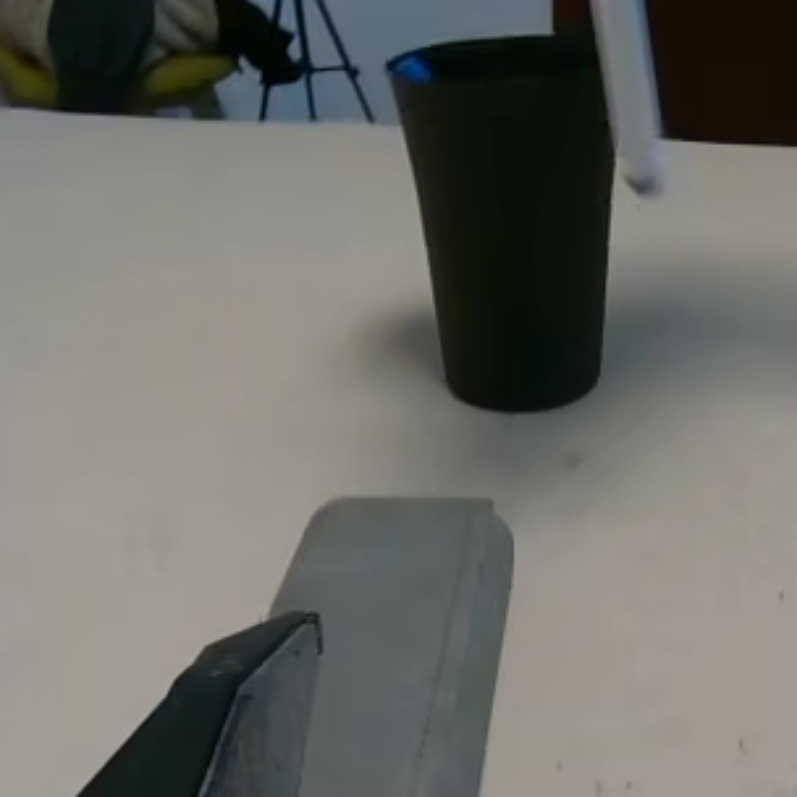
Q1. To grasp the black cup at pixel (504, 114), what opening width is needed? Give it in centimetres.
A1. 6.2 centimetres.

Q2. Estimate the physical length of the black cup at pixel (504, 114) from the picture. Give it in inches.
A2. 5.2 inches.

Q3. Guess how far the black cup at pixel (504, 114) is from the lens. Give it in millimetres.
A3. 305 millimetres.

